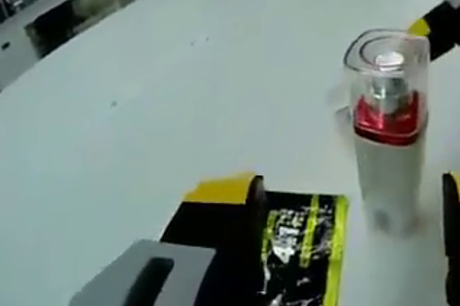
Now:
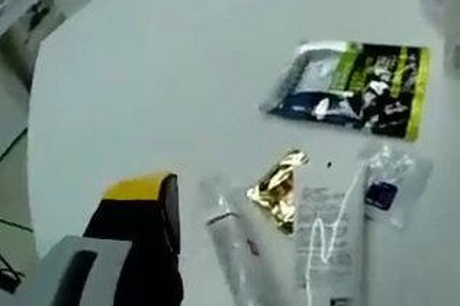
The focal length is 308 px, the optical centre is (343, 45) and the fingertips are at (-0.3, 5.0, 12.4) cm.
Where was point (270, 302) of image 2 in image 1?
out of view
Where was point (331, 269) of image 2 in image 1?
out of view
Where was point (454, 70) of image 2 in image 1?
[379, 228]
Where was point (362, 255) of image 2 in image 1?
out of view
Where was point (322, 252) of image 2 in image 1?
out of view
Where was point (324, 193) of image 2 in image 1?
out of view
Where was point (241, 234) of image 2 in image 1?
out of view
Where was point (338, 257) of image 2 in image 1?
out of view
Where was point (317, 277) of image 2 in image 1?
out of view
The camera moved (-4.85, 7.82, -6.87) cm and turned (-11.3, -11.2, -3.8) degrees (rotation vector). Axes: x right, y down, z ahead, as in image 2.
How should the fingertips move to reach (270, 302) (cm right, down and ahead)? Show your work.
Same point in image 1: out of view, so can't triangulate
Depth by eye ≈ 15.0 cm
Right of the camera ≈ -5.0 cm
Down from the camera ≈ 17.4 cm
Offset = (right, down, depth) − fingertips = (-5.0, 17.4, 15.0) − (-0.3, 5.0, 12.4) = (-4.7, 12.4, 2.6) cm
Between the fingers? no
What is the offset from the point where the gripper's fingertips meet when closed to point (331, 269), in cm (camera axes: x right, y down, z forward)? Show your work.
Same point in image 1: out of view, so can't triangulate
Depth by eye ≈ 16.1 cm
Right of the camera ≈ -0.8 cm
Down from the camera ≈ 14.4 cm
Offset = (right, down, depth) − fingertips = (-0.8, 14.4, 16.1) − (-0.3, 5.0, 12.4) = (-0.5, 9.4, 3.7) cm
Between the fingers? no
